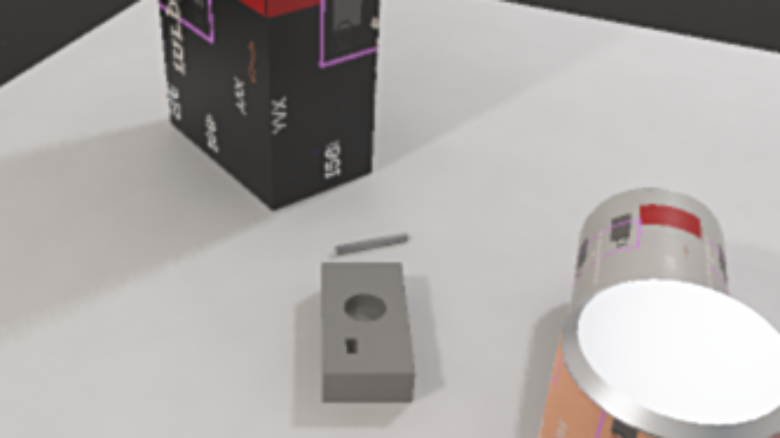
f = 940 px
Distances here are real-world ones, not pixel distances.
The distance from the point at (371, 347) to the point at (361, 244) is 94 mm.
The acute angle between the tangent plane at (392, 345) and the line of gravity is 90 degrees.
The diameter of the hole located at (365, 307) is 20 mm.
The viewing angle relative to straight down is 55 degrees.
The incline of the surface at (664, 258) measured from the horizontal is 1 degree.
